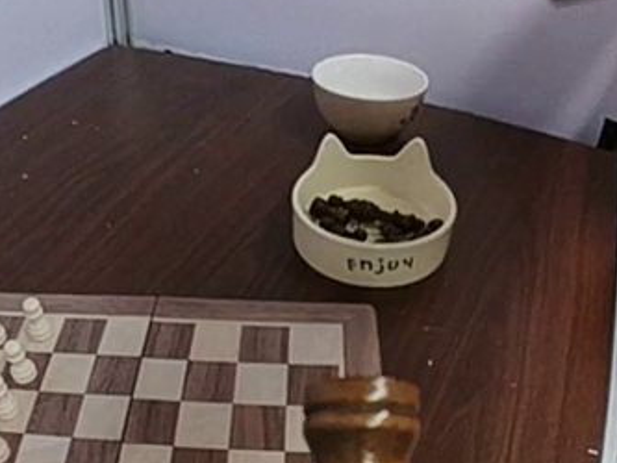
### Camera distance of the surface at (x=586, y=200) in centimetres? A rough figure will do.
55

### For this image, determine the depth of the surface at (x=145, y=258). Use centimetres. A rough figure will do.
47

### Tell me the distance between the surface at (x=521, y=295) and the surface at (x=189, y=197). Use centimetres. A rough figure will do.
29

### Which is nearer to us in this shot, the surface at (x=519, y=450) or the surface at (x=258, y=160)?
surface at (x=519, y=450)

